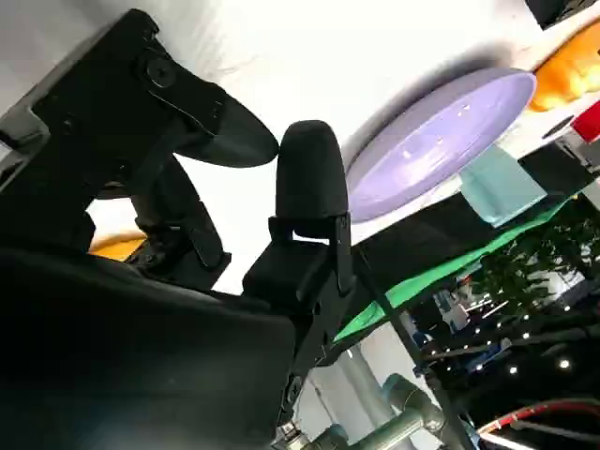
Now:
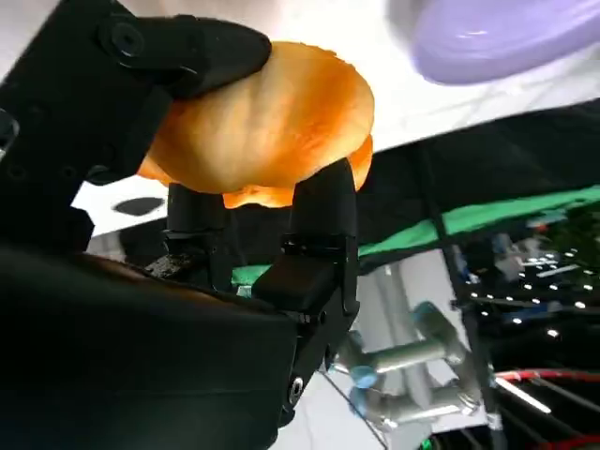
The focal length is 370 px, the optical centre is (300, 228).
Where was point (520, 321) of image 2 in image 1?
[481, 366]
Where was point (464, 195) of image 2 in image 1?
[397, 272]
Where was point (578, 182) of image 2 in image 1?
[479, 242]
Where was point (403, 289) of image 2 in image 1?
[369, 369]
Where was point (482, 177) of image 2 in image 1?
[407, 254]
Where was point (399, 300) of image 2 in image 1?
[369, 381]
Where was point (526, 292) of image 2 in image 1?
[478, 337]
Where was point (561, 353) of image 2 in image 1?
[528, 389]
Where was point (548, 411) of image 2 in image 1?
out of view
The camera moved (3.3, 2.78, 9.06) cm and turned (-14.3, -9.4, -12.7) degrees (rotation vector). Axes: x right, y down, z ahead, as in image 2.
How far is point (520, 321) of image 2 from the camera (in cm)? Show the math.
Same point in image 1: (481, 366)
Lens distortion: small
Without the rotation = (481, 366) rotated by (14.3, 9.4, 12.7) degrees = (519, 319)
Parallax in y = 319 − 321 = -2 px, too small to triangulate
Depth by eye ≈ 483.2 cm
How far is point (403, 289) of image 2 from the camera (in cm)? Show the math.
Same point in image 1: (369, 369)
Lens distortion: small
Without the rotation = (369, 369) rotated by (14.3, 9.4, 12.7) degrees = (405, 292)
Parallax in y = 292 − 289 = 3 px, too small to triangulate
Depth by eye ≈ 176.0 cm
